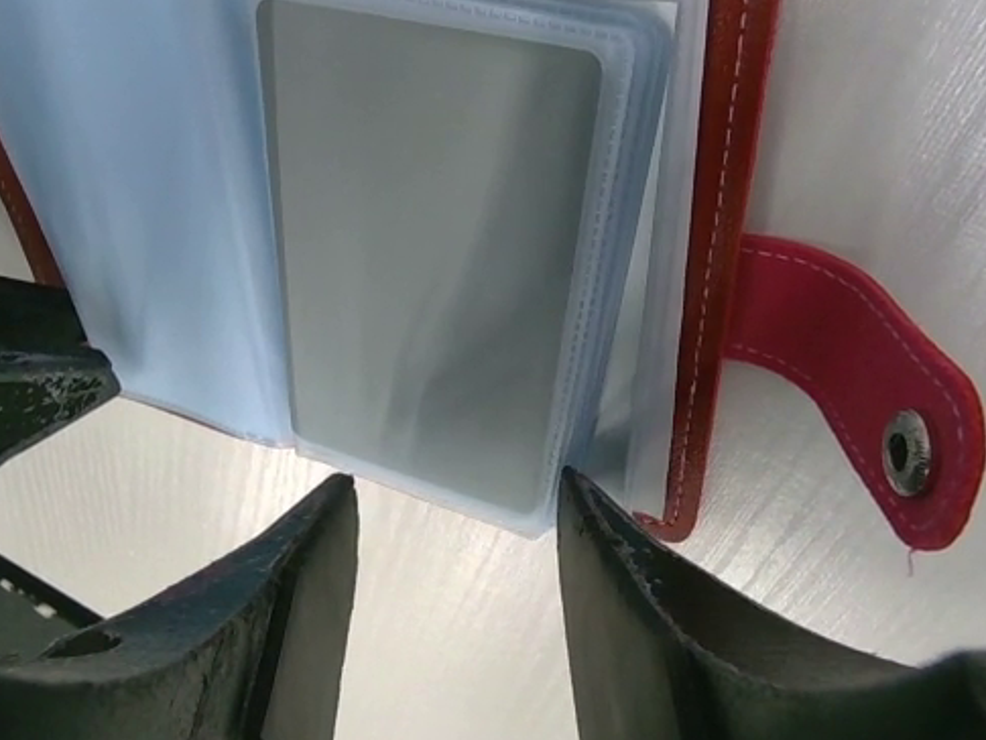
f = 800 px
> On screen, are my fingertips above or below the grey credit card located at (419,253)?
Below.
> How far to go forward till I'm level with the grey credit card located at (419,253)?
0.022 m.
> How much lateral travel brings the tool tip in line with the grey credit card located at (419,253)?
Left by 0.006 m.
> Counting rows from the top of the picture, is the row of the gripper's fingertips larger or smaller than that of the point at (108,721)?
Smaller.
